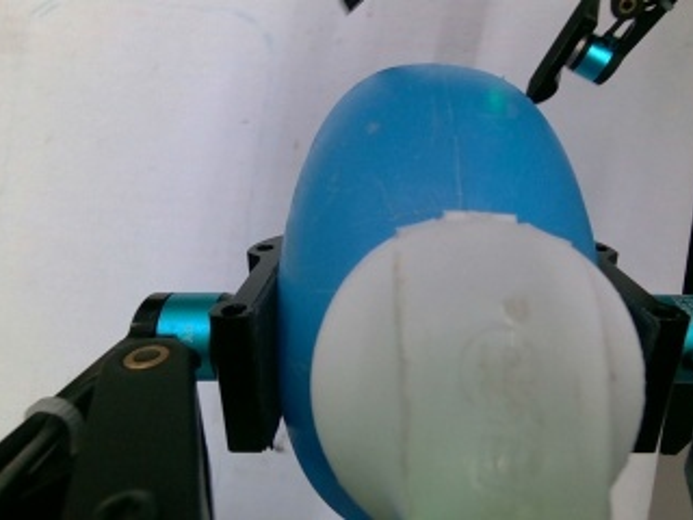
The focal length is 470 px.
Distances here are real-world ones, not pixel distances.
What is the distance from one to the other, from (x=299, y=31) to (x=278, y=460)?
298 mm

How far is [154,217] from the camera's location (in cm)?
34.2

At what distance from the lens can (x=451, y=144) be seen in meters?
0.082

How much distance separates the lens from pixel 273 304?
92 millimetres

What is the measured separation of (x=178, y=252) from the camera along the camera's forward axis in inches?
13.37

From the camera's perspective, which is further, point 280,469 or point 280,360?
point 280,469

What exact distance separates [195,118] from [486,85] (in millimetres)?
285

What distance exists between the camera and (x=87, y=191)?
34.8 cm

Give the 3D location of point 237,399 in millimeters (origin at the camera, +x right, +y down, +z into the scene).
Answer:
(-19, 25, 85)

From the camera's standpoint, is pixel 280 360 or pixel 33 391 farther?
pixel 33 391

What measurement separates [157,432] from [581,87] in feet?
1.087

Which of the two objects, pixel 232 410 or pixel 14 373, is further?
pixel 14 373

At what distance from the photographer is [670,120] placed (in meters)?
0.295

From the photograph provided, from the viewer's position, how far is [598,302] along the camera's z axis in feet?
0.189

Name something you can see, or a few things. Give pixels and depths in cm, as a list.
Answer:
- white cap (479,358): 5.4 cm
- blue bottle (436,185): 7.8 cm

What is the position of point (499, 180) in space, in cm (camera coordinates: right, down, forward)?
(2.6, -1.3, 7.8)

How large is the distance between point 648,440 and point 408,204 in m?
0.059

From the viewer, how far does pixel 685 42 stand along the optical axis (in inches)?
11.51
